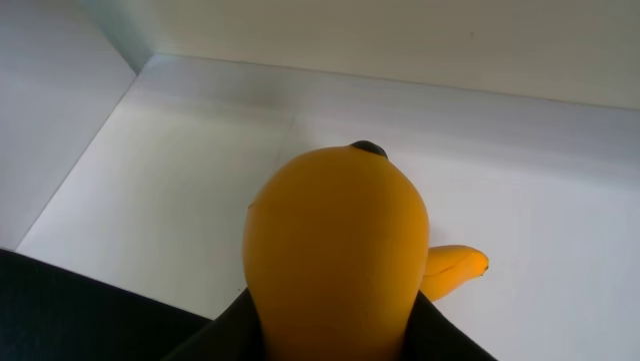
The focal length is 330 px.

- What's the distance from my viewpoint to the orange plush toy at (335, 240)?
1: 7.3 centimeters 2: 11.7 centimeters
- 1
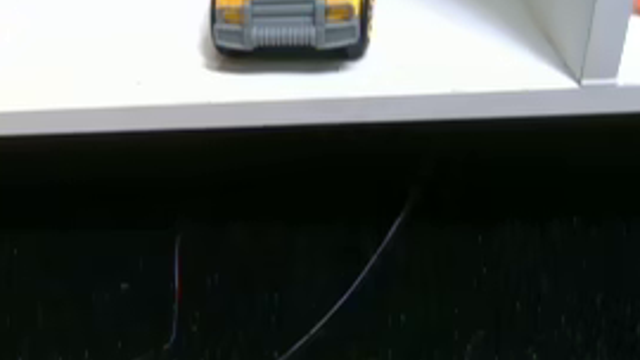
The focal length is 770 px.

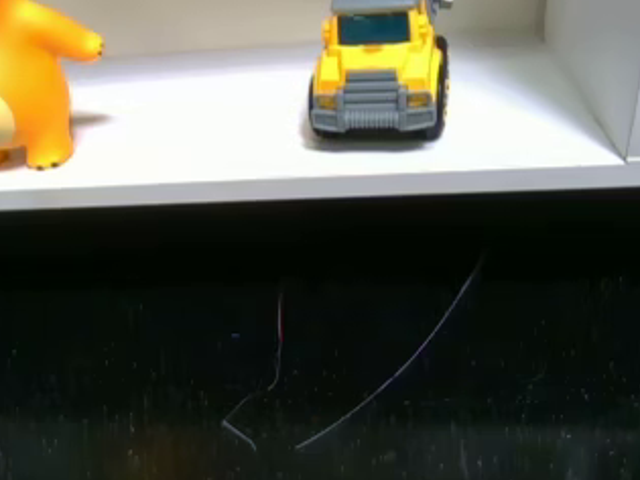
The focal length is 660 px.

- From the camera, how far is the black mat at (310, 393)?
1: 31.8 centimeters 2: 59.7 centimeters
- 1
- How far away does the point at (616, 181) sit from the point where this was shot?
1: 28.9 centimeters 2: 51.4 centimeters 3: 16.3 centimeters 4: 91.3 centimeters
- 1
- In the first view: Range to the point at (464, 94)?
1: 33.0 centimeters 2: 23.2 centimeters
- 2
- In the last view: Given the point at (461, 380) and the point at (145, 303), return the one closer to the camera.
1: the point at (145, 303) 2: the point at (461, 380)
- 2
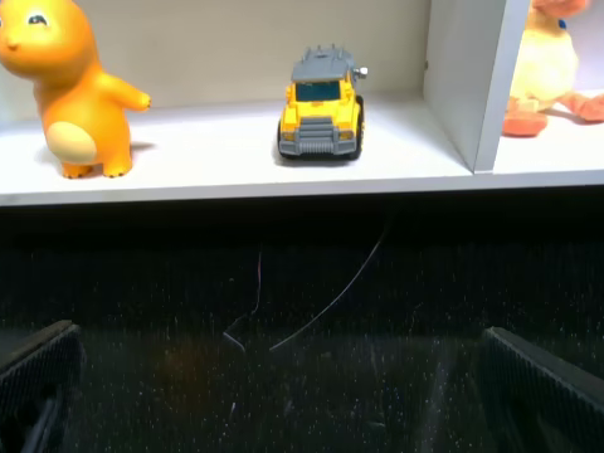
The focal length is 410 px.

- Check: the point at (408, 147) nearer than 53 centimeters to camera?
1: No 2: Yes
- 2
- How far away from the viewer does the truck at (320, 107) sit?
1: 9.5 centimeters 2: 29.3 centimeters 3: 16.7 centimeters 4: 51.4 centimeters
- 2
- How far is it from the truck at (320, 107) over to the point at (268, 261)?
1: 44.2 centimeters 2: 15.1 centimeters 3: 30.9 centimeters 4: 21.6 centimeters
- 2
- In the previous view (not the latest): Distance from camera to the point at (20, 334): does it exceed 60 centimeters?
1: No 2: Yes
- 1
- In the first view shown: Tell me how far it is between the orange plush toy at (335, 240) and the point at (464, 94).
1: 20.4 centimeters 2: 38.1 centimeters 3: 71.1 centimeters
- 1
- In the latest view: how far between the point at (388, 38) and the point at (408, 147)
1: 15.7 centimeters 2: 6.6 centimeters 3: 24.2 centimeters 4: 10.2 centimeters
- 1
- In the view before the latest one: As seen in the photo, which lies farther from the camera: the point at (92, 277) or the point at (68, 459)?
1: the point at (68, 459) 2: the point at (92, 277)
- 2
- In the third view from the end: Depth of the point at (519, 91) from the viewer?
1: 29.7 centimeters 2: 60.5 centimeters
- 1
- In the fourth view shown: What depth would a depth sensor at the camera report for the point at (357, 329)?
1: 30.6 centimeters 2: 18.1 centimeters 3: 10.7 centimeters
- 1
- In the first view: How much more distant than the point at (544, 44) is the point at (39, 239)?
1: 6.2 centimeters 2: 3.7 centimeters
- 2
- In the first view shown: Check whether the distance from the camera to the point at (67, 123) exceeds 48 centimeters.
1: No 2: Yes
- 1
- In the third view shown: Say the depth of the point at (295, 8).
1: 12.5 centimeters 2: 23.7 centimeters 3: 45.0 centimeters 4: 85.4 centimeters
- 3
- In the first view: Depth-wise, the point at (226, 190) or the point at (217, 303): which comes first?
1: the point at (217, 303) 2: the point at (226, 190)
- 1
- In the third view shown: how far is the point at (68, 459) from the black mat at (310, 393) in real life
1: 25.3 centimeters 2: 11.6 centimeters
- 2
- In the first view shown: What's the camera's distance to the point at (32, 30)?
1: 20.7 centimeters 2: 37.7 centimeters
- 1
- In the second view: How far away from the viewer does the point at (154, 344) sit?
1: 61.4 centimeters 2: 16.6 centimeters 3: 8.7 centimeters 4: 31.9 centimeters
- 4
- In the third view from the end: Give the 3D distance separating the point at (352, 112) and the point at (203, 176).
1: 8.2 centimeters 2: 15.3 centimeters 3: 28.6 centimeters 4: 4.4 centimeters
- 2
